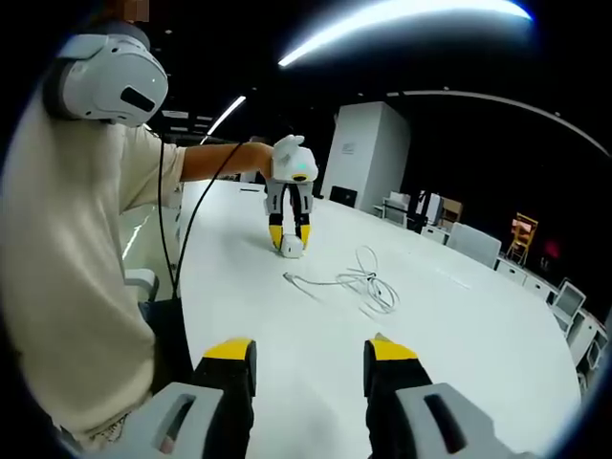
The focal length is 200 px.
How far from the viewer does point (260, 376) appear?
0.127 m

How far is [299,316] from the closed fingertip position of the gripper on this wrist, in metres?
0.093

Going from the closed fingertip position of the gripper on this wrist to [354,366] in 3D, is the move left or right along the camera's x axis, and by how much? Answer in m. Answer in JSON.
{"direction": "right", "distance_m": 0.030}

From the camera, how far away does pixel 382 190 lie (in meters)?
3.019

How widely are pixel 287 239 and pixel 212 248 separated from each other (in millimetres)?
135

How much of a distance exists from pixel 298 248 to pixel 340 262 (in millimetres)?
92

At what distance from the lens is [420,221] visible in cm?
107.4

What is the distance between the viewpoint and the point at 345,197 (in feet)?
9.626

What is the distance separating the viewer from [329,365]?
0.153 meters

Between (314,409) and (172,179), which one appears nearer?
(314,409)

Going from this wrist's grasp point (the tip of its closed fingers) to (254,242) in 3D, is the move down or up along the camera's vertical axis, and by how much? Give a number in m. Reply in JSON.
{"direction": "up", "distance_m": 0.054}

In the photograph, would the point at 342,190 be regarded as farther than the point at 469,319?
Yes

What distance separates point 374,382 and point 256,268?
252 millimetres

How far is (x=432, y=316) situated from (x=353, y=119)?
3.324 m

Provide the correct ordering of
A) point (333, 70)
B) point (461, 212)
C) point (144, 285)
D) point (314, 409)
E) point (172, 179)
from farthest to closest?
point (461, 212) > point (333, 70) > point (144, 285) > point (172, 179) > point (314, 409)

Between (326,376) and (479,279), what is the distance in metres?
0.667

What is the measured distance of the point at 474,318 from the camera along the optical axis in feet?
0.844

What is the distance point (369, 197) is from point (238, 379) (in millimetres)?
3084

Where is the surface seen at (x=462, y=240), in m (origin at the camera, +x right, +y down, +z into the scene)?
(1.171, -0.011, 1.214)

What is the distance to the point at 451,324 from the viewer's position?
0.238 metres

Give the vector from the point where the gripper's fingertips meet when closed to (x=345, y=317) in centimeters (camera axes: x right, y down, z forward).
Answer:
(3.3, 3.5, 9.9)

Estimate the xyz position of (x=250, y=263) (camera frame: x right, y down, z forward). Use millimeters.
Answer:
(-91, 34, 308)

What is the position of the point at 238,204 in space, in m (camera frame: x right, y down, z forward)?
(-0.269, -0.146, 0.739)

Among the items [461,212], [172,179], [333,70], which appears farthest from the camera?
[461,212]

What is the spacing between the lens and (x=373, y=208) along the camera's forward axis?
3034mm

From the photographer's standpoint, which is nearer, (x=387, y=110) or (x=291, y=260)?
(x=291, y=260)

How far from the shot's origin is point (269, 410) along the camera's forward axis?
0.099 metres
